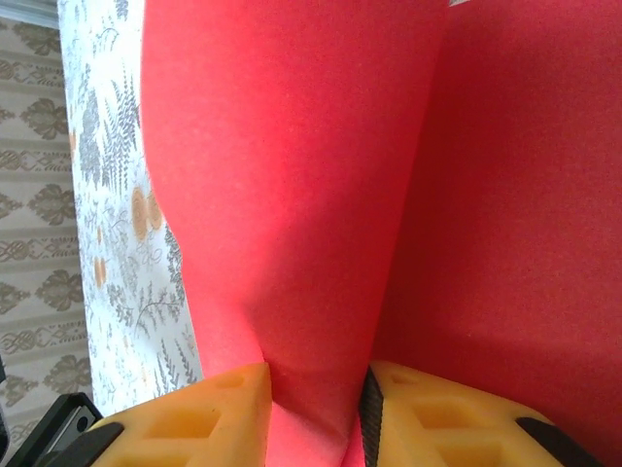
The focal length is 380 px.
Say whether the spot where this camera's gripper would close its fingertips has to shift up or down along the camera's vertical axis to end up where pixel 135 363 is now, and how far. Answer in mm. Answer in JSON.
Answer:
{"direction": "down", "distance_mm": 76}

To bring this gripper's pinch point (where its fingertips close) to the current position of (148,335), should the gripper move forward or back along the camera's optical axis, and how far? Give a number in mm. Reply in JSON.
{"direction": "forward", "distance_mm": 191}

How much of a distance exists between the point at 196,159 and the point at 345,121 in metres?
0.029

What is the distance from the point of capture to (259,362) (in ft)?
0.285

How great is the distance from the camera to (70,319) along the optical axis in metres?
0.624

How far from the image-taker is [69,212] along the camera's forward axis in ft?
2.067

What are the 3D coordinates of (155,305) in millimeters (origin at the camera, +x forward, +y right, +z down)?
(260, -109, 49)

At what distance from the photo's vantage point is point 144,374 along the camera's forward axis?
0.302 meters

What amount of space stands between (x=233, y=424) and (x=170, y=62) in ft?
0.204

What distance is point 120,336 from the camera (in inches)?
14.33

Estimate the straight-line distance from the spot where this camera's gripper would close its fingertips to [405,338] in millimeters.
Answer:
23

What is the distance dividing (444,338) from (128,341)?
0.329 metres

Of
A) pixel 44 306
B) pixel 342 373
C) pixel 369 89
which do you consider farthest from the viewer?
pixel 44 306

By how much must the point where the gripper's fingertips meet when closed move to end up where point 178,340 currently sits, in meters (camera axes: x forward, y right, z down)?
(0.136, -0.083, 0.029)

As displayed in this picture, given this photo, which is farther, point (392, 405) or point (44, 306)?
point (44, 306)

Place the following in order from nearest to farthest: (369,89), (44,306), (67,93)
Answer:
(369,89)
(67,93)
(44,306)

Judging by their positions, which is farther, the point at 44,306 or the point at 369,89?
the point at 44,306

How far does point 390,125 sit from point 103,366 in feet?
1.690

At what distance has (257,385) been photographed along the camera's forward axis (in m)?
0.076

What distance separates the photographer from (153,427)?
6.2cm

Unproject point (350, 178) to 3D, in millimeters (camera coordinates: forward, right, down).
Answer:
(69, 7, -10)

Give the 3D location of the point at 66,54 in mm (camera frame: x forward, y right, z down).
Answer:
(512, -337, -243)

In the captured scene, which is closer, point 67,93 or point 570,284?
point 570,284

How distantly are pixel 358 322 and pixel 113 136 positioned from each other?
12.71 inches

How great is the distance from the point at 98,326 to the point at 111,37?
1.099 ft

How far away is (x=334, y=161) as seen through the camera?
0.067 m

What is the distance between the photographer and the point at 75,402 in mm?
160
